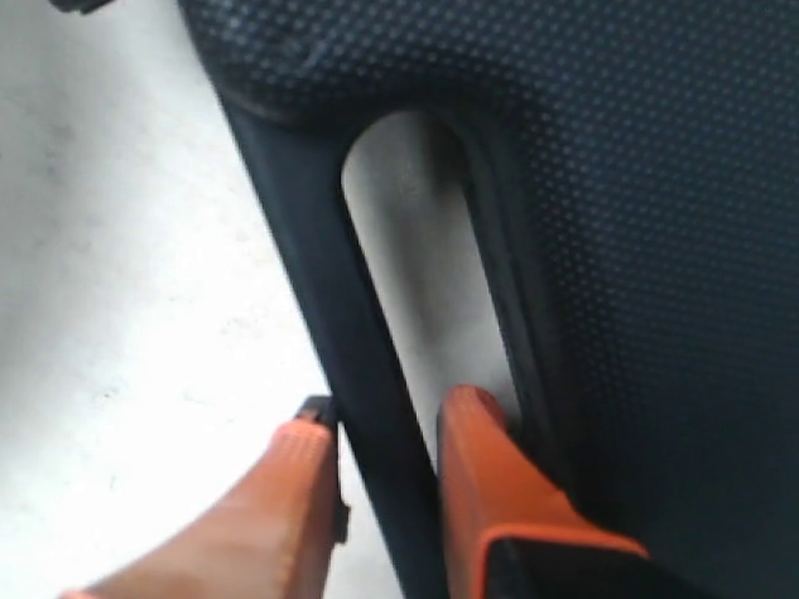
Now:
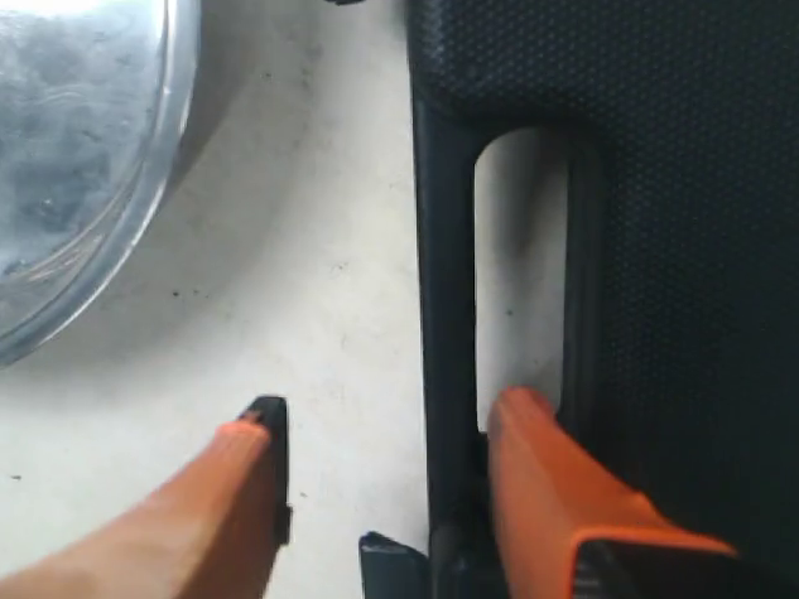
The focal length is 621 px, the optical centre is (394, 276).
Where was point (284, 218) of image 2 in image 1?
[27, 336]
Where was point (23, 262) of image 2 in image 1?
out of view
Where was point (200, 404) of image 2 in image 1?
out of view
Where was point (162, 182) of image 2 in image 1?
out of view
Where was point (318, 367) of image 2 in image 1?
[81, 515]
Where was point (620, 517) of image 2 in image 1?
on the gripper
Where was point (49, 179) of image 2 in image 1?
out of view
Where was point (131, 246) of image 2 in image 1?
out of view
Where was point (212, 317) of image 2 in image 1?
out of view
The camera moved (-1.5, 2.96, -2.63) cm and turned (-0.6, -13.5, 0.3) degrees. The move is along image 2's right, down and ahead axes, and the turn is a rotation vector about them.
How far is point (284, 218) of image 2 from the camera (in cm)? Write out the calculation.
Match in image 1: (27, 336)
Lens distortion: small
Corrected for the turn = (27, 336) rotated by (0.6, 13.5, -0.3) degrees = (204, 325)
Shift in y = 325 - 218 = 107 px
Pixels from centre = 325 - 276 = 49 px
Depth = (focal length × move down - pixels from centre × move ahead) / shift = (621 × 2.96 - 49 × (-2.63)) / 107 = (1838.16 - (-128.87)) / 107 = 1967.03 / 107 = 18.4 cm
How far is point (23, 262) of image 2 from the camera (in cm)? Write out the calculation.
Match in image 1: out of view, so can't triangulate
Depth by eye ≈ 19.7 cm
